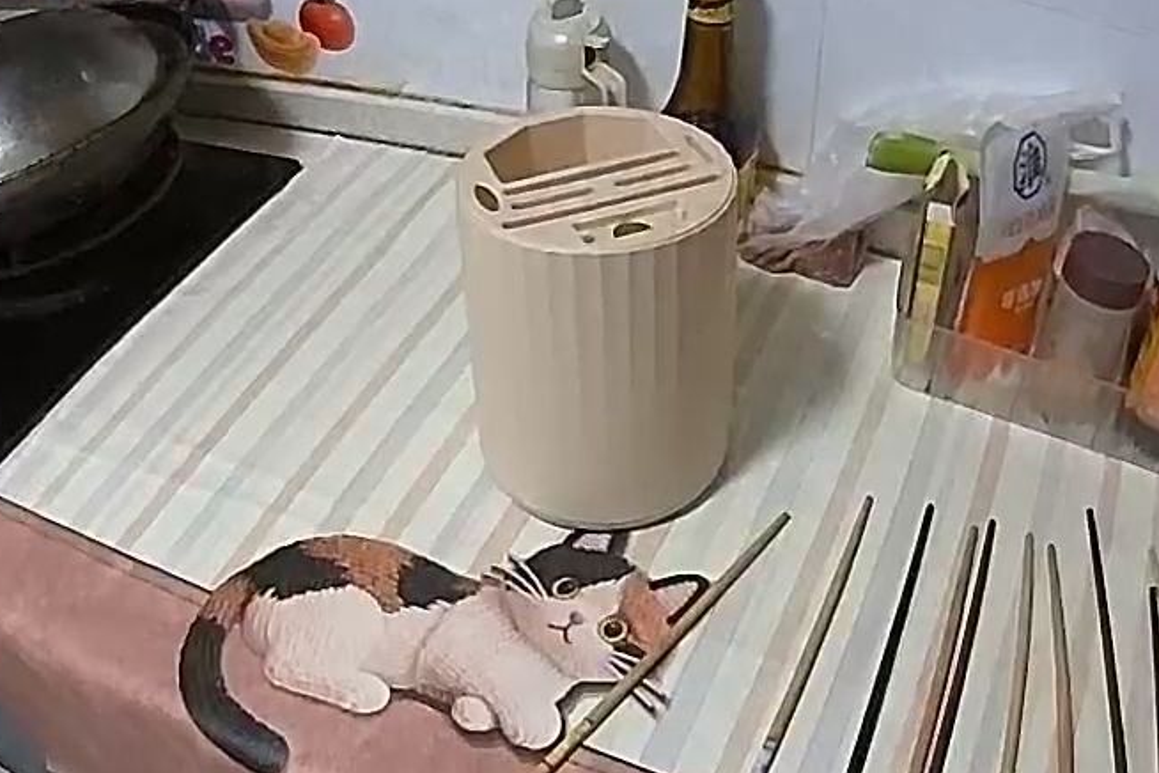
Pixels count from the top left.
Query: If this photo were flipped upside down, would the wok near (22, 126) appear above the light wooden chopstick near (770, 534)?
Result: no
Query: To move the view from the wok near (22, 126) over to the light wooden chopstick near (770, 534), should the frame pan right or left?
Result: right
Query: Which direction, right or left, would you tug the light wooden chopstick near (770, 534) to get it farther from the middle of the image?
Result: right
